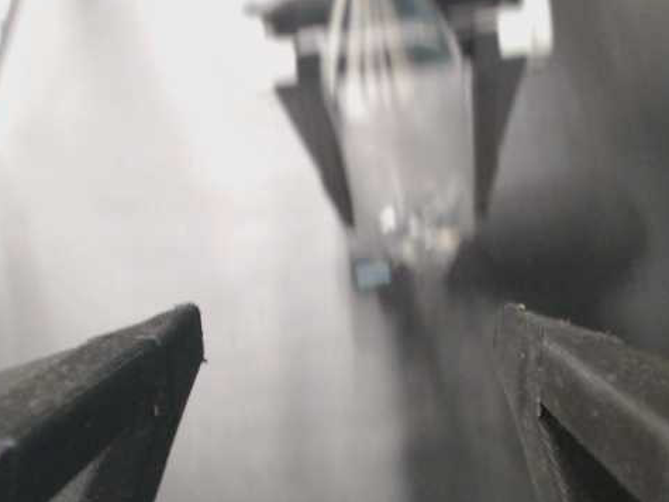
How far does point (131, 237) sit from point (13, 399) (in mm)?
453

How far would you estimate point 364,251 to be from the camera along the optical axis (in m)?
0.494

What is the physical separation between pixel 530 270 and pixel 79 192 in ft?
0.935

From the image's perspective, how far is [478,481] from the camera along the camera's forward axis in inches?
16.12

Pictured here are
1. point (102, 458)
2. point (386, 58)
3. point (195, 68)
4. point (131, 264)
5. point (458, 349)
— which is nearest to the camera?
point (102, 458)

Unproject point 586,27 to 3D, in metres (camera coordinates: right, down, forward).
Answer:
(0.159, -0.141, 0.583)

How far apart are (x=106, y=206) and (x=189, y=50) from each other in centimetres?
14.2

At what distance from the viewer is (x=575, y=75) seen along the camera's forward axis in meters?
0.559

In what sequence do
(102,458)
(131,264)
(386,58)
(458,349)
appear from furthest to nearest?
(131,264)
(458,349)
(386,58)
(102,458)

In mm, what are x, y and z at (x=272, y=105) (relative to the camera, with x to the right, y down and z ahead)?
(-40, -93, 593)

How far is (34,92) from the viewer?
0.649 meters

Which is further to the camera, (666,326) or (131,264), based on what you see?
(131,264)

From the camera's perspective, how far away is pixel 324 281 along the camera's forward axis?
497mm

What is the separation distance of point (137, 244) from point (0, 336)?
9.3cm

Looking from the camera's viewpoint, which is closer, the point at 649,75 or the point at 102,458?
the point at 102,458

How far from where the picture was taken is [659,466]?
0.089 m

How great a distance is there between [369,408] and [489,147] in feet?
0.454

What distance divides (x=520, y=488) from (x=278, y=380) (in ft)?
0.436

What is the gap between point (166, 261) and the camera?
52.8 centimetres

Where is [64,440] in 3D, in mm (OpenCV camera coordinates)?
(-29, 21, 99)

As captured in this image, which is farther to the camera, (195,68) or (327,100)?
(195,68)

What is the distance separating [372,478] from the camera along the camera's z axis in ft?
1.379

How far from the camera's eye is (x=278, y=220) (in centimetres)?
53.1
